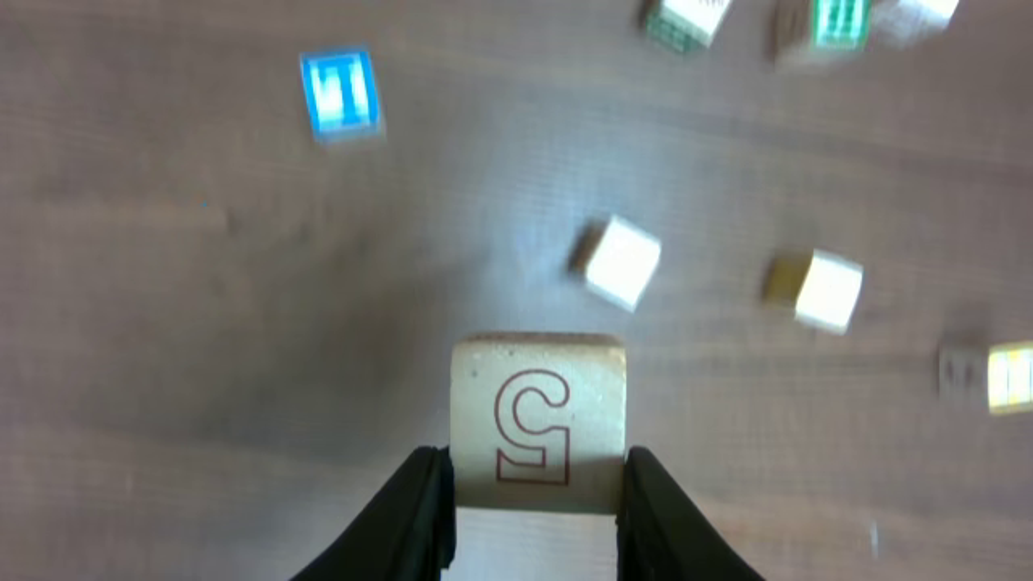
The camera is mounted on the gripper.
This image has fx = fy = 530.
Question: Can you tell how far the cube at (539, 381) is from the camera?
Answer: 91 millimetres, roughly.

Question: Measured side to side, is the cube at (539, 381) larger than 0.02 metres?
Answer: Yes

